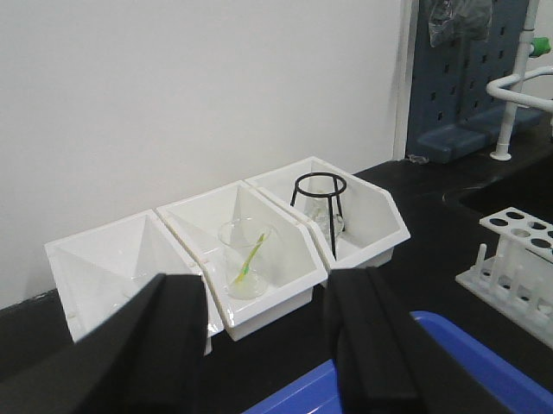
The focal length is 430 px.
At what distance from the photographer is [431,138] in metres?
1.015

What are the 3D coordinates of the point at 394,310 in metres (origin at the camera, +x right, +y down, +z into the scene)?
(0.028, 0.028, 0.099)

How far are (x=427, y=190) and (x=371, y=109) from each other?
0.211 m

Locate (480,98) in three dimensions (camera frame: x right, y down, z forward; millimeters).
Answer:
(534, -232, 1108)

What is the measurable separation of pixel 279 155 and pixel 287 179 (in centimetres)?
8.9

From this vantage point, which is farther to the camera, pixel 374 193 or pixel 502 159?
pixel 502 159

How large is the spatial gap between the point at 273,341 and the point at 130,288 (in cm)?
23.5

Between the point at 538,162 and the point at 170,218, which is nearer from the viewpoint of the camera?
the point at 170,218

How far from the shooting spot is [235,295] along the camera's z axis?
64.6 centimetres

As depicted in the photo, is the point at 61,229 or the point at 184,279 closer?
the point at 184,279

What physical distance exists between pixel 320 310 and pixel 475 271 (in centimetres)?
23.6

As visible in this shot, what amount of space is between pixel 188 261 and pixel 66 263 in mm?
188

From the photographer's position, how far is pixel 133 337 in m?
0.084

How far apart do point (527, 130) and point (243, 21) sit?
846 mm

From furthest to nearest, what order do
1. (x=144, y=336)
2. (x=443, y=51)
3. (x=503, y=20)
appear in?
(x=503, y=20) > (x=443, y=51) > (x=144, y=336)

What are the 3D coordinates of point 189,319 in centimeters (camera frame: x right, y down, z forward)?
(-1.8, 2.8, 9.4)

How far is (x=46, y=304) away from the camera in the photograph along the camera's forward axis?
660mm

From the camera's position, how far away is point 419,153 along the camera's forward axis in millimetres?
1010

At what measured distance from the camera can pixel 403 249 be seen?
731 millimetres

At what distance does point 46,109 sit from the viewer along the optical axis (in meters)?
0.597

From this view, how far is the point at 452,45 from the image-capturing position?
0.970 m

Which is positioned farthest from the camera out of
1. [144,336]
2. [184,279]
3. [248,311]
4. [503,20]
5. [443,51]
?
[503,20]

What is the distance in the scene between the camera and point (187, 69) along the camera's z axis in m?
0.686
